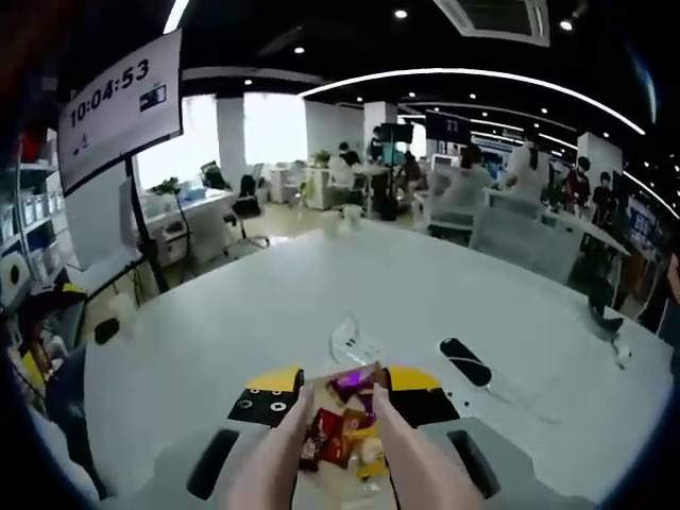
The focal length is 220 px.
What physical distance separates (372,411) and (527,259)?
0.77 m

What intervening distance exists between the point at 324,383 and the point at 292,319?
18.4cm

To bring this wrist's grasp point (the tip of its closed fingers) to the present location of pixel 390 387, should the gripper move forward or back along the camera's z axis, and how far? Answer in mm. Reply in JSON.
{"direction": "back", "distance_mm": 42}

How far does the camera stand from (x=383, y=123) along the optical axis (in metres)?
3.31

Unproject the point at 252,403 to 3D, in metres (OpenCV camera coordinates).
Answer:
(-0.036, 0.055, 0.070)

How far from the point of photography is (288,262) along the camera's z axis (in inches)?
26.07

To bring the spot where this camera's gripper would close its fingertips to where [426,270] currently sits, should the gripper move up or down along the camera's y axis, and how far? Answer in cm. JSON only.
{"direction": "up", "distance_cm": 3.5}

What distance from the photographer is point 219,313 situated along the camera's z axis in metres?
0.45

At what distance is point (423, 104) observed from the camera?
4.68 meters

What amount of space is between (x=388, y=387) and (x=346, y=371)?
23.8 centimetres

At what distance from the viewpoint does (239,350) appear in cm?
36.4

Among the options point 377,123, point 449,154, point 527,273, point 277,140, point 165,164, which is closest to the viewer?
point 527,273

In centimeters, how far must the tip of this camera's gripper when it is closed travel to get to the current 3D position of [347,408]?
20.2

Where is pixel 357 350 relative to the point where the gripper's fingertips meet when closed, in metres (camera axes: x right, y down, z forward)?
(0.012, 0.098, 0.249)

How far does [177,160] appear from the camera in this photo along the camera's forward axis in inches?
121.35

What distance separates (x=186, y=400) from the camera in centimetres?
25.0

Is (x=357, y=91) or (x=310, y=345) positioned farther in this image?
(x=357, y=91)

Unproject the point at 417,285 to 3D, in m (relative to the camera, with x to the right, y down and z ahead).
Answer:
(0.185, 0.056, 0.552)

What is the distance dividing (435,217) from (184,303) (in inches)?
73.21

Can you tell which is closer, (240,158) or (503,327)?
(503,327)

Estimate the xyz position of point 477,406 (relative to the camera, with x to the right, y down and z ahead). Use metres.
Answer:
(0.206, 0.221, 0.249)

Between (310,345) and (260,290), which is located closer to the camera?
(310,345)

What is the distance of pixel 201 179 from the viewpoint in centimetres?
357.7

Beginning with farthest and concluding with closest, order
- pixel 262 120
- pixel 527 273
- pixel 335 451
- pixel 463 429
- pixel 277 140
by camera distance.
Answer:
pixel 277 140, pixel 262 120, pixel 527 273, pixel 335 451, pixel 463 429

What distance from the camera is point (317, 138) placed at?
509.7cm

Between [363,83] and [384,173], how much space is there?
268.7 centimetres

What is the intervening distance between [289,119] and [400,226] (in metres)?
3.85
